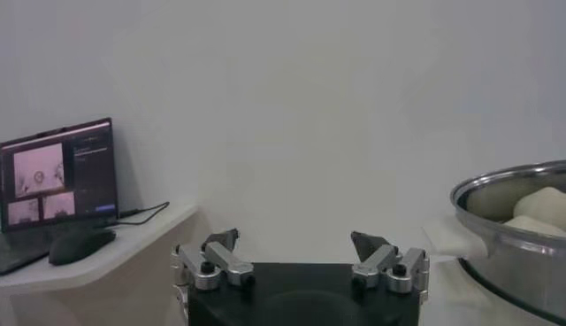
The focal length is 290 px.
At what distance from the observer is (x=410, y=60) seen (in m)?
0.616

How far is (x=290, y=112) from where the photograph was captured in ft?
2.190

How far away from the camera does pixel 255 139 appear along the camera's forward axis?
2.254 ft

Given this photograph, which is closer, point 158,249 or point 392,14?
point 392,14

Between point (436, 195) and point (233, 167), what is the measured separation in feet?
1.530

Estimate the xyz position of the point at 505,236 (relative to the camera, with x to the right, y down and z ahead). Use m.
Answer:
(0.198, 0.065, 0.257)

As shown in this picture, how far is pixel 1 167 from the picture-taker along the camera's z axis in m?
0.762

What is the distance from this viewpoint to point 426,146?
62.8 cm

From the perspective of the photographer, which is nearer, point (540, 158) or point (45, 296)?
point (540, 158)

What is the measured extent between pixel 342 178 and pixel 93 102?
0.661 m

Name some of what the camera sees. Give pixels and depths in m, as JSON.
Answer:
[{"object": "screen", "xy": [57, 174], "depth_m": 0.728}]

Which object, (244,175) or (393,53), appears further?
(244,175)

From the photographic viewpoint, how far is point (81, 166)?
0.716 meters

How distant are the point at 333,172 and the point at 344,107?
0.481ft

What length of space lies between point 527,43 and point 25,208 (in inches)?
47.93

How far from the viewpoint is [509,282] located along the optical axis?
26.5 cm

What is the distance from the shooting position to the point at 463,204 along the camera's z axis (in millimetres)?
369

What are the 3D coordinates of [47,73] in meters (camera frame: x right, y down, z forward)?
(-0.626, -0.240, 0.760)
